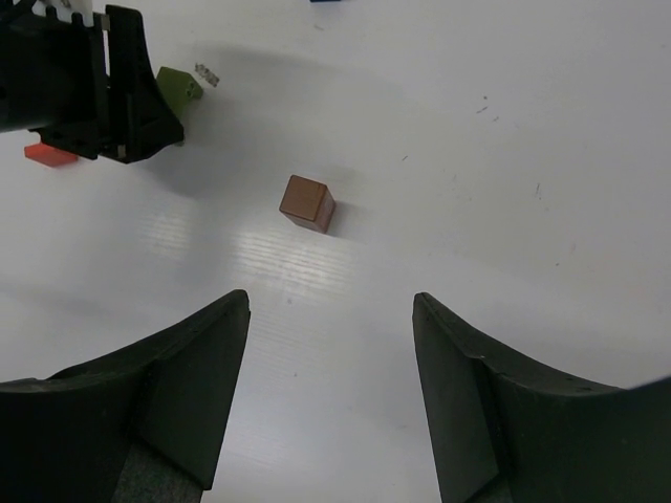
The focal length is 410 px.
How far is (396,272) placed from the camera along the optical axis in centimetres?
35.3

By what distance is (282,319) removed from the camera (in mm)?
357

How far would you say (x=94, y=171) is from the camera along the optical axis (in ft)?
1.279

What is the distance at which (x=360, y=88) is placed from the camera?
1.229 feet

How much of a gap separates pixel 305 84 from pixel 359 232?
0.484 feet

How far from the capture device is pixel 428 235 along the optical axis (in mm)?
354

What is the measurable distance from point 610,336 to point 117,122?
0.409 m

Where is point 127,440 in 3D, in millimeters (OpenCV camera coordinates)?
(-37, 33, 69)

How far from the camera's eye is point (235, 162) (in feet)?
1.239

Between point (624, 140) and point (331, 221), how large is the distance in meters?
0.260

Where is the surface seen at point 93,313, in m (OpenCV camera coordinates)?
(-0.230, 0.060, 0.374)

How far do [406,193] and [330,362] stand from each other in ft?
0.521

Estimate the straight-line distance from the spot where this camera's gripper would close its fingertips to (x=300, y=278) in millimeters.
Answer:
213

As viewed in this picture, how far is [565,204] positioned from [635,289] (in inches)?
3.47

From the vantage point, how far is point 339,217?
36.3 cm

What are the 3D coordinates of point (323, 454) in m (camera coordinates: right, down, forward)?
(-0.018, 0.172, 0.341)

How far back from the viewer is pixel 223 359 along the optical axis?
12.1 cm

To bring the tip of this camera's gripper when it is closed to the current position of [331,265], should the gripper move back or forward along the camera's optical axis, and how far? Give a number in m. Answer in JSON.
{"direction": "forward", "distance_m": 0.209}

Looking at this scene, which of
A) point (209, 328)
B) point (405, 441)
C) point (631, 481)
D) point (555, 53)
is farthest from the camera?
point (555, 53)

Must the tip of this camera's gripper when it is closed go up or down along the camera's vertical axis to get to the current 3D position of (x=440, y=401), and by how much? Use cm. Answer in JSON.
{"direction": "down", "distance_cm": 2.0}

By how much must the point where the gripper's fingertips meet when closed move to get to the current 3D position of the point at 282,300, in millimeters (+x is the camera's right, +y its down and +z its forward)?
(-48, 26, 210)

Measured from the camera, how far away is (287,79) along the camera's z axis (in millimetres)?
382

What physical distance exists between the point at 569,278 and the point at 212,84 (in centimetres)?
36.4

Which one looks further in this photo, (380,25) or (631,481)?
(380,25)

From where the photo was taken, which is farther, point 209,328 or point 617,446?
point 209,328

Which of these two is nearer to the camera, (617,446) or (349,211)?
(617,446)

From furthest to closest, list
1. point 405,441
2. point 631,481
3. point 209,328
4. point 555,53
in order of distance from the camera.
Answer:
1. point 555,53
2. point 405,441
3. point 209,328
4. point 631,481
